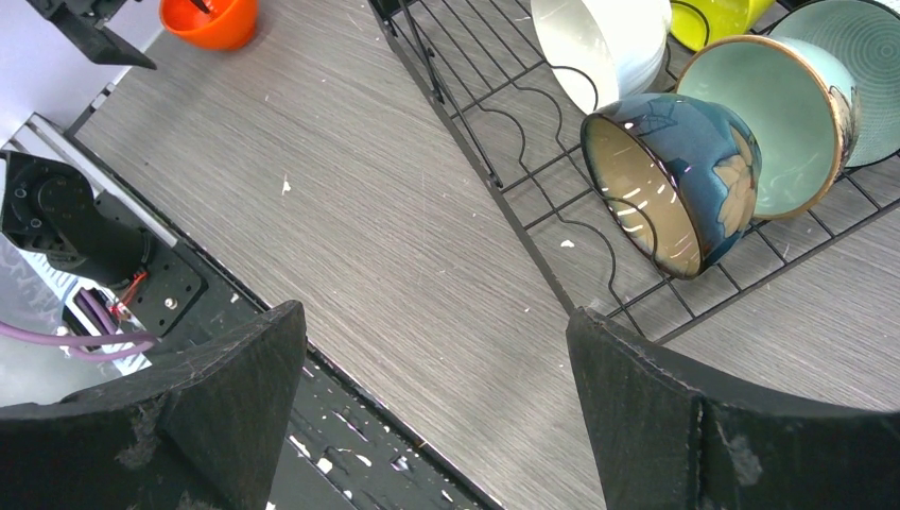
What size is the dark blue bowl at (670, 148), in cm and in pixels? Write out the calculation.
Real span: about 10.2 cm
Opposite edges: (635, 96), (727, 250)
Span in the image = sqrt((727 - 635)^2 + (250 - 96)^2) = 179 px
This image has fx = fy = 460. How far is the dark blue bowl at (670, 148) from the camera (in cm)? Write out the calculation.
Distance = focal length * real span / span in the image = 460 * 10.2 / 179 = 26.2 cm
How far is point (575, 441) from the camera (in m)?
0.326
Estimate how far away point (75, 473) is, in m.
0.057
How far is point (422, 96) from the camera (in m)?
0.454
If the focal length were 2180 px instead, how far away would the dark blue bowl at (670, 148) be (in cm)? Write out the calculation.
Distance = focal length * real span / span in the image = 2180 * 10.2 / 179 = 124.2 cm
